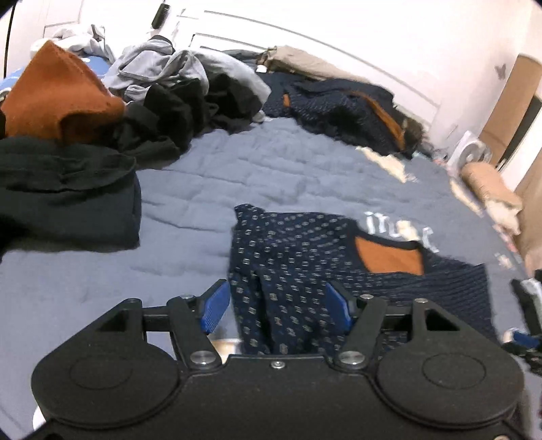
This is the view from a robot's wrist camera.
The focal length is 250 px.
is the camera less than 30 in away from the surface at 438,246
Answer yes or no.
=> Yes
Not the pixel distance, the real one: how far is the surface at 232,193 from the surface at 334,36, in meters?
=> 1.470 m
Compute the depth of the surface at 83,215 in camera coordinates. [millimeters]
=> 190 mm
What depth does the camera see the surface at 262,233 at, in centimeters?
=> 25.5 cm
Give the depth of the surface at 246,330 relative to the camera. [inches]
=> 7.3 in
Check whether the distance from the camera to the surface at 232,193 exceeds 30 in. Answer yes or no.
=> No
